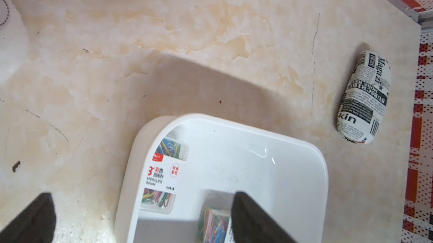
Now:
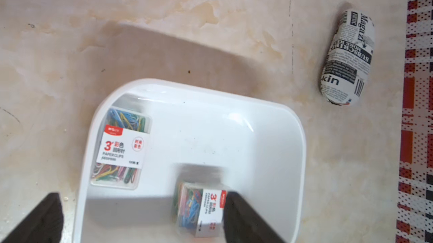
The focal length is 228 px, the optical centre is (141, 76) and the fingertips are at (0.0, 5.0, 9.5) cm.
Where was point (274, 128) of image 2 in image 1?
[298, 163]
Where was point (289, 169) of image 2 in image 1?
[309, 203]
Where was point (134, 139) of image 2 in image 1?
[172, 166]
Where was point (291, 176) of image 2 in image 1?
[312, 211]
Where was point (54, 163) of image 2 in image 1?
[95, 182]
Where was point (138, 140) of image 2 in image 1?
[176, 167]
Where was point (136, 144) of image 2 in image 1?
[174, 170]
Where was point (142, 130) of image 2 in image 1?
[178, 156]
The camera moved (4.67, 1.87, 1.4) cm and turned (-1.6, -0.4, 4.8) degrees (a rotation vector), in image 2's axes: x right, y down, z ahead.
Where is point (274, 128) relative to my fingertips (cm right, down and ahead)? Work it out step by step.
In image 1: (298, 163)
Lens distortion: small
With the camera's turn undone = (298, 163) rotated by (1.6, 0.4, -4.8) degrees = (305, 143)
Parallax in x = 305 - 274 = 31 px
Pixels from centre = 305 - 141 = 164 px
Depth = (focal length * move right - pixels from centre * move ahead) / parallax = (228 * 4.67 - 164 * 1.4) / 31 = (1064.76 - 229.6) / 31 = 835.16 / 31 = 26.9 cm
Right of the camera ≈ 15.8 cm
Down from the camera ≈ 5.7 cm
Offset = (right, down, depth) - fingertips = (15.8, 5.7, 26.9) - (0.0, 5.0, 9.5) = (15.8, 0.7, 17.4) cm
Between the fingers? no
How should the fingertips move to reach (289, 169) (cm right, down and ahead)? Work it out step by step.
In image 1: (309, 203)
Lens distortion: small
With the camera's turn undone = (309, 203) rotated by (1.6, 0.4, -4.8) degrees = (319, 181)
Parallax in x = 319 - 289 = 30 px
Pixels from centre = 319 - 141 = 178 px
Depth = (focal length * move right - pixels from centre * move ahead) / parallax = (228 * 4.67 - 178 * 1.4) / 30 = (1064.76 - 249.2) / 30 = 815.56 / 30 = 27.2 cm
Right of the camera ≈ 17.6 cm
Down from the camera ≈ 10.5 cm
Offset = (right, down, depth) - fingertips = (17.6, 10.5, 27.2) - (0.0, 5.0, 9.5) = (17.6, 5.5, 17.7) cm
Between the fingers? no
